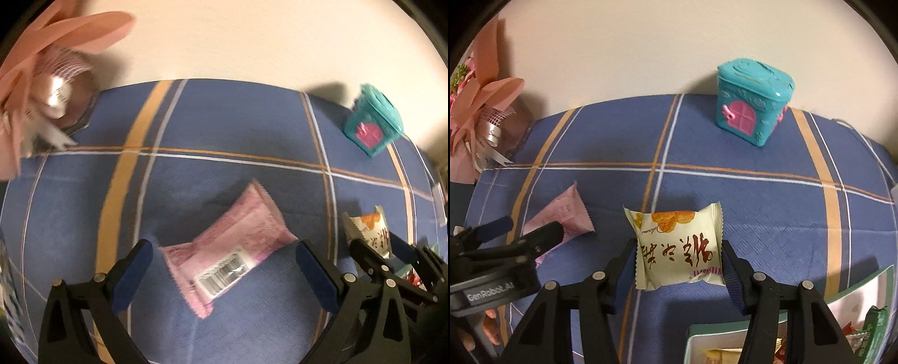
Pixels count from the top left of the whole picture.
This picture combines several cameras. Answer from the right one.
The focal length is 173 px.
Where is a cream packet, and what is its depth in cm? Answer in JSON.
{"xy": [678, 246], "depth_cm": 10.8}
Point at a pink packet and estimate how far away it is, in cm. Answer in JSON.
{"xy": [562, 216], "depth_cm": 14.4}
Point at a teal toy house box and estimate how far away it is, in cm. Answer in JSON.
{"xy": [752, 104], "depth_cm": 14.2}
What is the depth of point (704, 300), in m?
0.126
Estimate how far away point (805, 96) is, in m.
0.196
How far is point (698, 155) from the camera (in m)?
0.188
